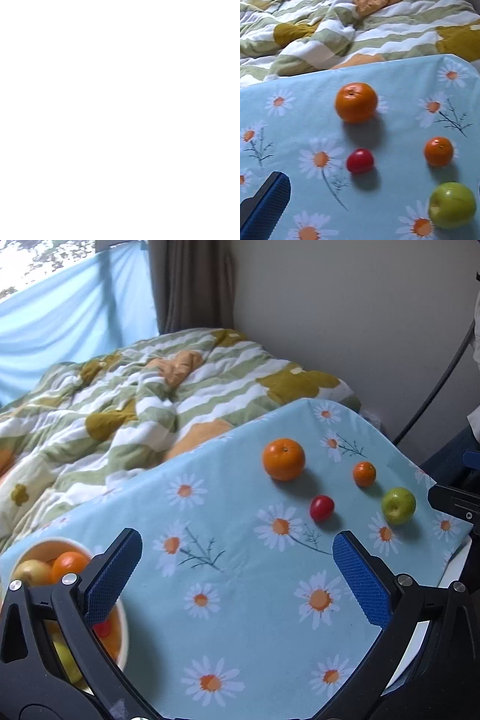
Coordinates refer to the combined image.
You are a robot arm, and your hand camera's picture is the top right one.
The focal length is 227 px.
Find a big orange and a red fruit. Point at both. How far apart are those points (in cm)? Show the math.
Big orange: pixel (356, 102), depth ≈ 28.5 cm
Red fruit: pixel (360, 161), depth ≈ 26.1 cm
Difference in the image plane ≈ 7.0 cm
Depth difference = 28.5 − 26.1 = 2.4 cm
Distance = √(difference in the image plane² + depth difference²) = √(7.0² + 2.4²) = 7.4 cm
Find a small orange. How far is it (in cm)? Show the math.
Pixel: (438, 152)
Edges: (438, 136), (438, 167)
Apparent span = 167 − 136 = 31 px
Actual span ≈ 3.7 cm
Depth = focal length × actual span / apparent span = 227 × 3.7 / 31 = 27.1 cm
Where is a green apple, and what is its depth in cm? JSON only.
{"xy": [451, 205], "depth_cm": 20.4}
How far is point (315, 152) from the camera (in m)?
0.293
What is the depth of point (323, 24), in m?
0.665
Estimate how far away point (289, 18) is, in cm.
81.8
